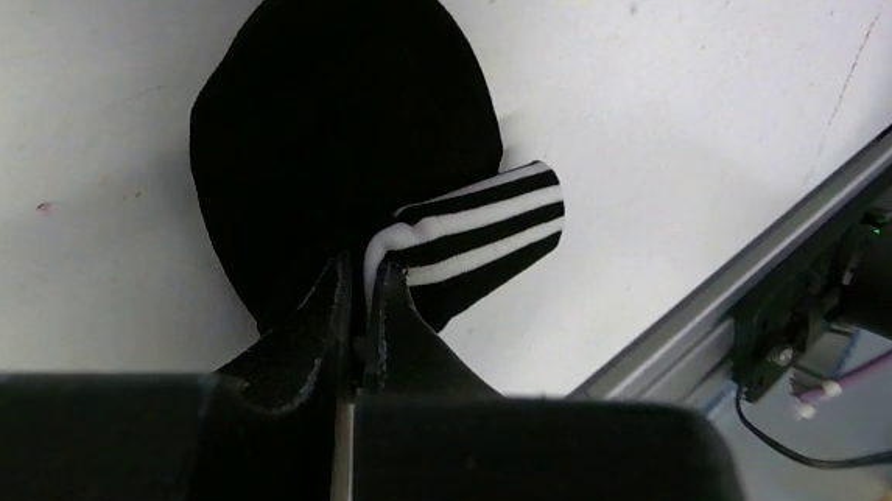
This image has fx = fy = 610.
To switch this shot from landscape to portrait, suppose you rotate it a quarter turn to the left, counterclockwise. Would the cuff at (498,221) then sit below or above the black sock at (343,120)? Above.
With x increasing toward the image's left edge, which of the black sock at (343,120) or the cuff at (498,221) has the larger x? The black sock.
